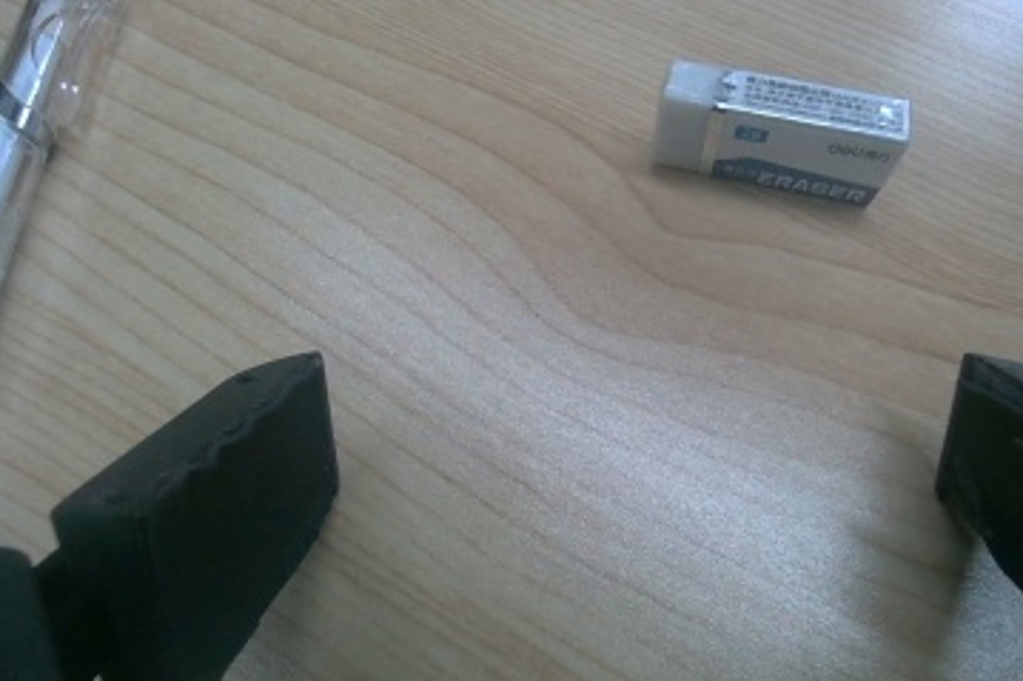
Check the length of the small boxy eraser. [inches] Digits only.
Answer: 1.7
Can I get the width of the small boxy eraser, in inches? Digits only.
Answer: 0.8
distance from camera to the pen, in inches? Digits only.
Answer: 5.0
